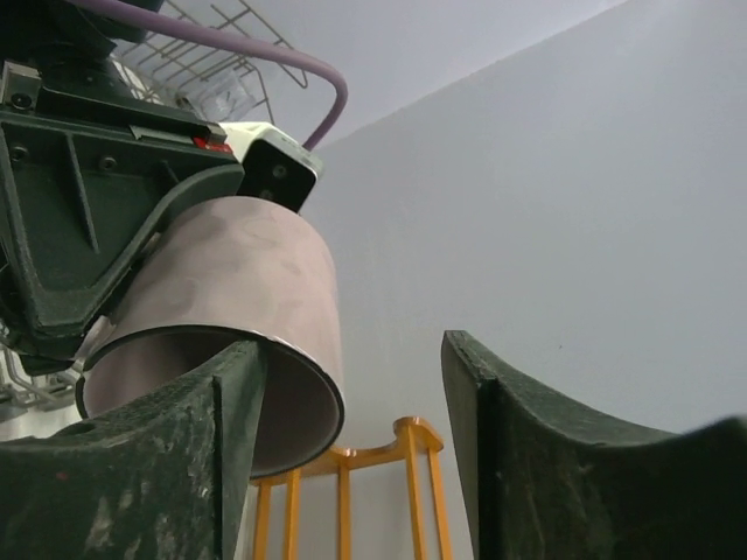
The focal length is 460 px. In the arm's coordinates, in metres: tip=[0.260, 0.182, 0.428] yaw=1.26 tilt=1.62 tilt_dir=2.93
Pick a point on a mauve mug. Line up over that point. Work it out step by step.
Mauve mug: at (239, 268)
Where the gripper would land: (321, 348)
Offset right in the image ≈ -0.028 m
Offset up in the image ≈ 0.021 m
Image right, in the arm's axes = (cos(yaw), sin(yaw)) = (cos(1.26), sin(1.26)) = (0.306, 0.952)
Image up, in the arm's axes = (-sin(yaw), cos(yaw)) = (-0.952, 0.306)
Move = offset right × image right + offset up × image up = -0.028 × (0.306, 0.952) + 0.021 × (-0.952, 0.306) = (-0.029, -0.020) m
Goal = tip + move = (0.260, 0.182) + (-0.029, -0.020) = (0.231, 0.162) m
Distance to move = √((-0.029)² + (-0.020)²) = 0.035 m
Lined up before moving (within 0.02 m)? 0.035 ≥ 0.02, so no
